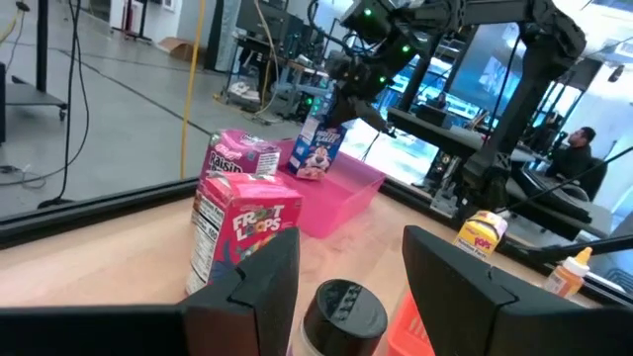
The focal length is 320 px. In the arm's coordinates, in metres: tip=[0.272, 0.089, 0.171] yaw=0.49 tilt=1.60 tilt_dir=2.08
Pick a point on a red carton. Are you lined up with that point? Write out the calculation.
Red carton: at (242, 237)
Where the gripper would land, going straight down: below the picture
Offset right in the picture ≈ -0.044 m
Offset up in the picture ≈ 0.129 m
Picture right, in the arm's axes = (cos(yaw), sin(yaw)) = (cos(0.49), sin(0.49)) = (0.882, 0.471)
Picture up, in the arm's axes = (-sin(yaw), cos(yaw)) = (-0.471, 0.882)
Move = offset right · picture right + offset up · picture up = -0.044 · (0.882, 0.471) + 0.129 · (-0.471, 0.882) = (-0.100, 0.093) m
Goal = tip + move = (0.272, 0.089) + (-0.100, 0.093) = (0.172, 0.182) m
Distance to move = √((-0.100)² + 0.093²) = 0.137 m
Lined up (within 0.02 m)? 0.137 ≥ 0.02, so no
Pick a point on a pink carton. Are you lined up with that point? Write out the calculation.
Pink carton: at (237, 156)
Where the gripper would land, going straight down: below the picture
Offset right in the picture ≈ -0.083 m
Offset up in the picture ≈ 0.230 m
Picture right, in the arm's axes = (cos(yaw), sin(yaw)) = (cos(0.49), sin(0.49)) = (0.882, 0.471)
Picture up, in the arm's axes = (-sin(yaw), cos(yaw)) = (-0.471, 0.882)
Move = offset right · picture right + offset up · picture up = -0.083 · (0.882, 0.471) + 0.230 · (-0.471, 0.882) = (-0.182, 0.164) m
Goal = tip + move = (0.272, 0.089) + (-0.182, 0.164) = (0.090, 0.253) m
Distance to move = √((-0.182)² + 0.164²) = 0.245 m
Lined up (within 0.02 m)? 0.245 ≥ 0.02, so no
